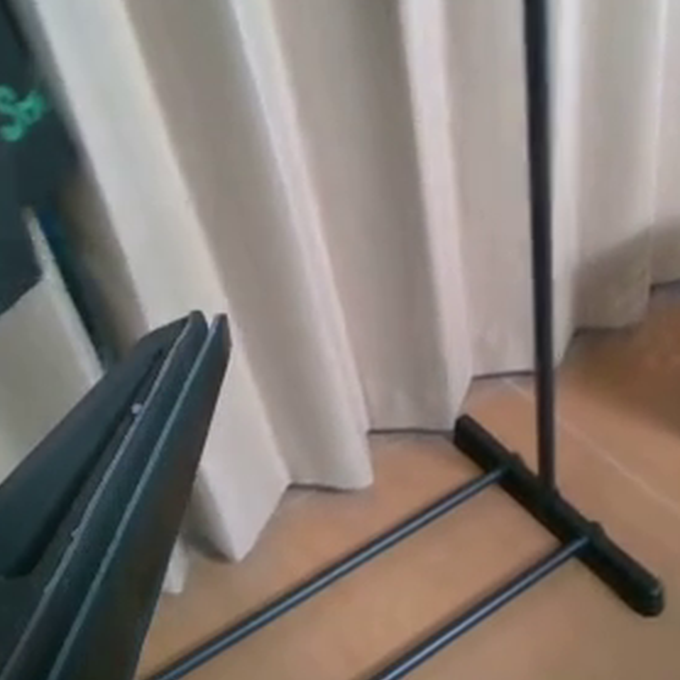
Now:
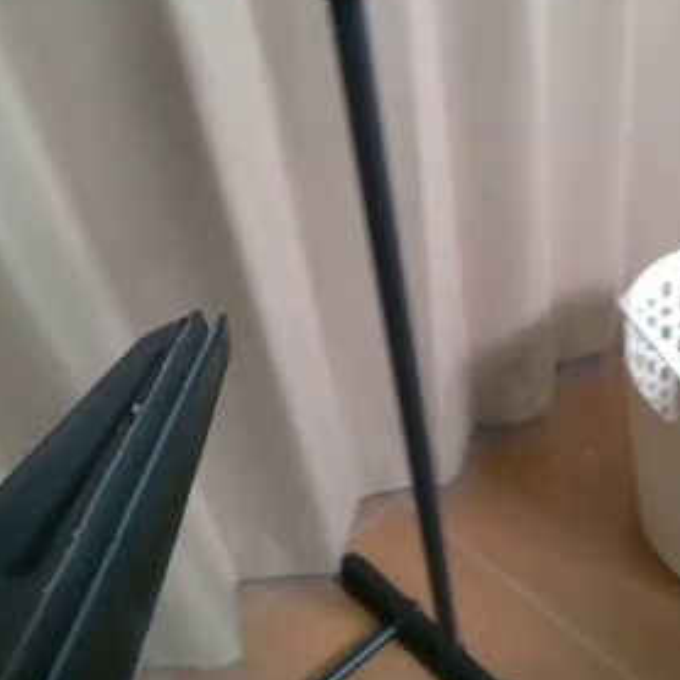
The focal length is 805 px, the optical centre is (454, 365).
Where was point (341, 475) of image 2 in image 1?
[462, 350]
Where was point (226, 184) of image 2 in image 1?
[411, 67]
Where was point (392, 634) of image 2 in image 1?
[495, 478]
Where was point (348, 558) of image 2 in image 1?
[461, 419]
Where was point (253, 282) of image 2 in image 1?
[420, 152]
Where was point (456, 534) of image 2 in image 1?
[554, 411]
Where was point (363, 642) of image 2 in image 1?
[469, 482]
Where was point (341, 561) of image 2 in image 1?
[455, 421]
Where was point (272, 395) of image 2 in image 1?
[422, 254]
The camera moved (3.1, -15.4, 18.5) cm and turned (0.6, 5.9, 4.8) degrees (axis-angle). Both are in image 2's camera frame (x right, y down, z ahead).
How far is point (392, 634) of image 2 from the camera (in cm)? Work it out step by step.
Same point in image 1: (495, 478)
Lens distortion: small
Without the rotation = (495, 478) rotated by (-0.6, -5.9, -4.8) degrees = (422, 486)
Shift in y = 486 - 634 = -148 px
Pixels from centre = 486 - 365 = 121 px
Depth = (focal length * move down - pixels from centre * move ahead) / shift = (805 * (-15.4) - 121 * 18.5) / (-148) = (-12397 - 2238.5) / (-148) = -14635.5 / (-148) = 98.9 cm
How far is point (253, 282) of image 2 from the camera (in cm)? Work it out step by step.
Same point in image 1: (420, 152)
Lens distortion: small
Without the rotation = (420, 152) rotated by (-0.6, -5.9, -4.8) degrees = (319, 166)
Shift in y = 166 - 282 = -116 px
Pixels from centre = 166 - 365 = -199 px
Depth = (focal length * move down - pixels from centre * move ahead) / shift = (805 * (-15.4) - (-199) * 18.5) / (-116) = (-12397 - (-3681.5)) / (-116) = -8715.5 / (-116) = 75.1 cm
